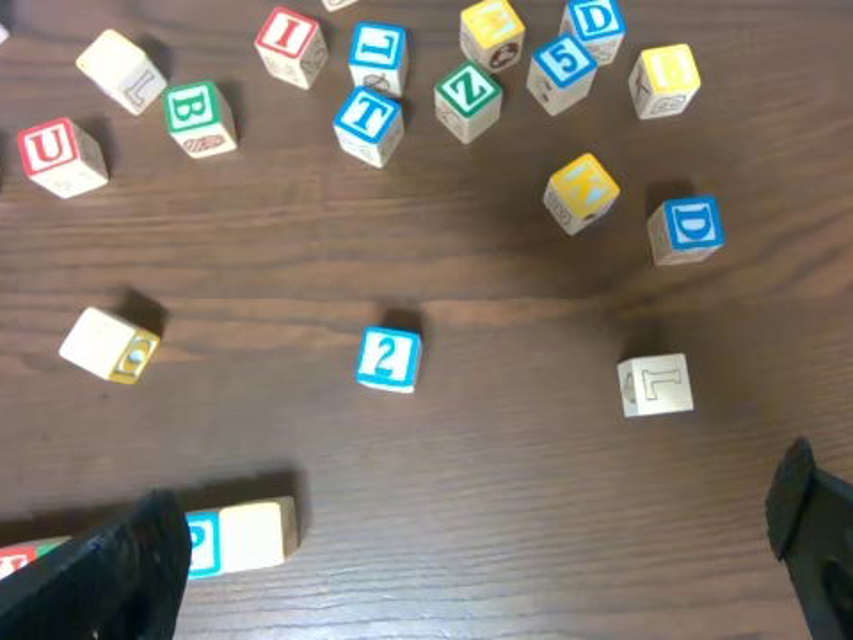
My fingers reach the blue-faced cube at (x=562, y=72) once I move 5.4 cm to the right, 6.2 cm up and 29.9 cm forward.
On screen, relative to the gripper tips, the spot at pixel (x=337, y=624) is lower.
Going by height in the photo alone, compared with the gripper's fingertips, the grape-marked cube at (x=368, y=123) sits higher.
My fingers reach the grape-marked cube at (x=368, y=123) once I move 5.9 cm to the left, 3.5 cm up and 27.6 cm forward.
